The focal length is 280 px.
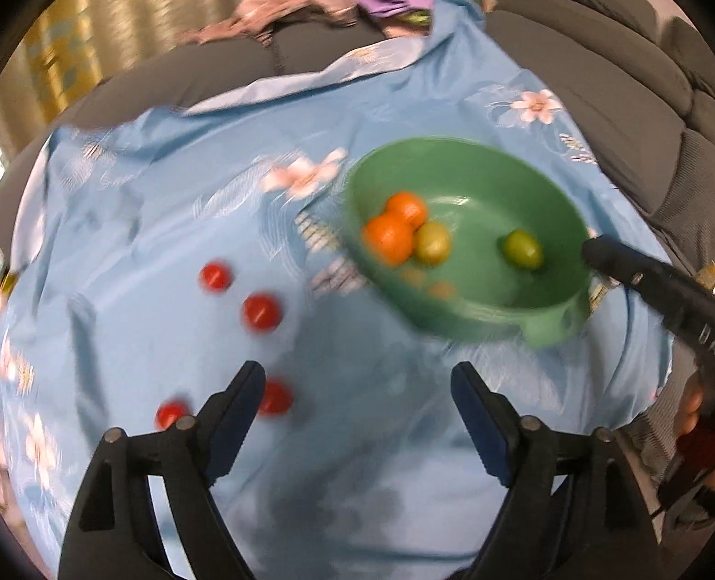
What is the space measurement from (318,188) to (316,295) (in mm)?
110

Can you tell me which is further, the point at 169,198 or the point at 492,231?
the point at 169,198

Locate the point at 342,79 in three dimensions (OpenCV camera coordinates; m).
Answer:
(-0.032, -0.425, 0.453)

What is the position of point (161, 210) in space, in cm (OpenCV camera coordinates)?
(-24.4, -9.9, 28.0)

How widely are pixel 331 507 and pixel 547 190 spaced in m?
0.315

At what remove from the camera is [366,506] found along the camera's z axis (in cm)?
14.1

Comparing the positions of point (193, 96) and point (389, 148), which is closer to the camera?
point (389, 148)

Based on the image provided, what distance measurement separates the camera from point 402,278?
0.488 ft

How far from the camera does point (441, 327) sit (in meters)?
0.175

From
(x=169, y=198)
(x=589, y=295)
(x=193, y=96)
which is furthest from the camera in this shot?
(x=193, y=96)

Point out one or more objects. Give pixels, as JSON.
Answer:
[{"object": "green bowl", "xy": [536, 307]}]

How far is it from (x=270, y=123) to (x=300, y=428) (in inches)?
17.90

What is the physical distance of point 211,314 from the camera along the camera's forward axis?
0.730 feet

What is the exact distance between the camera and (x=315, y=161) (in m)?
0.326

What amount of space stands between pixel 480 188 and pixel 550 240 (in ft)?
0.305

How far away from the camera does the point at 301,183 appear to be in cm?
28.4

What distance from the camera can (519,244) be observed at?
0.227 metres

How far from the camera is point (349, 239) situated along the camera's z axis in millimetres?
244
